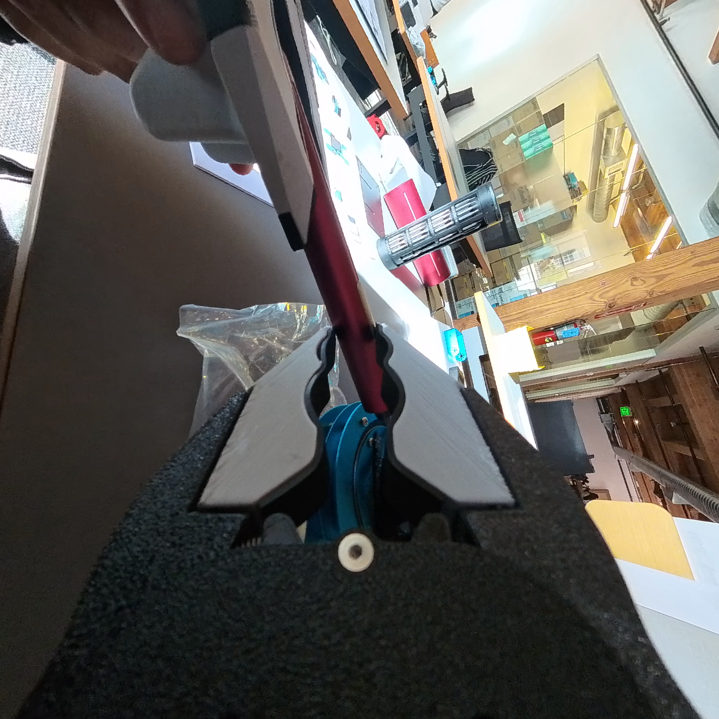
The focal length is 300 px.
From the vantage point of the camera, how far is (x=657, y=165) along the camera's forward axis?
131.96 inches

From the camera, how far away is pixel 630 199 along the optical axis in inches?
145.08

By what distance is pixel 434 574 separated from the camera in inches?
1.92

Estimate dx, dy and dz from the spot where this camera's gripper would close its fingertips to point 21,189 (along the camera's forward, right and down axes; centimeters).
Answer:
(14.7, -33.4, -15.4)

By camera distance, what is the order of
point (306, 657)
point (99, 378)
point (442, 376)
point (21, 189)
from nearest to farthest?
1. point (306, 657)
2. point (442, 376)
3. point (99, 378)
4. point (21, 189)

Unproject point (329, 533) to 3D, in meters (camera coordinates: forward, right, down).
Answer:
(0.162, -0.016, 0.094)

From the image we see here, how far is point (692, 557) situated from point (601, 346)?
399.6cm

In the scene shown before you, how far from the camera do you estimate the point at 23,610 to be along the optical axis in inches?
4.44

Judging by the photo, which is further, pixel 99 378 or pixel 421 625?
pixel 99 378

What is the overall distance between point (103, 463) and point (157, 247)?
0.129 meters

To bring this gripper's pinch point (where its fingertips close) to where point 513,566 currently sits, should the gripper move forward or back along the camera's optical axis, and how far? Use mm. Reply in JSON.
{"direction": "back", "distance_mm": 102}

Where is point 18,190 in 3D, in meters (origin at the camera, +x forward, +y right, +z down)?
(0.296, -0.335, -0.166)

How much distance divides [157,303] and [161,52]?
12.1cm

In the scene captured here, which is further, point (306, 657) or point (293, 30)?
point (293, 30)

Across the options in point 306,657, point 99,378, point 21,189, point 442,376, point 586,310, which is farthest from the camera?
point 586,310

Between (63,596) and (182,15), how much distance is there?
0.213 metres

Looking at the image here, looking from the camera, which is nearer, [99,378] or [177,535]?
[177,535]

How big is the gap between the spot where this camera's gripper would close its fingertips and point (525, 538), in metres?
0.112

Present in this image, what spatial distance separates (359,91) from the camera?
1025 mm

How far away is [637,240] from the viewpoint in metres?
3.604

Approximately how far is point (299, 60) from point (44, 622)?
0.808ft

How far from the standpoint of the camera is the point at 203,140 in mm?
115

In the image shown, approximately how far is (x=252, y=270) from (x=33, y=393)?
15.9 centimetres

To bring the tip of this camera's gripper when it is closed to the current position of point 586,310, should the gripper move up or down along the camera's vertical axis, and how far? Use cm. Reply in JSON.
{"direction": "up", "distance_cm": 35.5}

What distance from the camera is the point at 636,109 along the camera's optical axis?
3.537 metres

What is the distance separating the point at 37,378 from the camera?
0.432 feet

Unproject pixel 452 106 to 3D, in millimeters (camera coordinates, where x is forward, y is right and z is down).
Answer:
(4624, 1427, -3872)
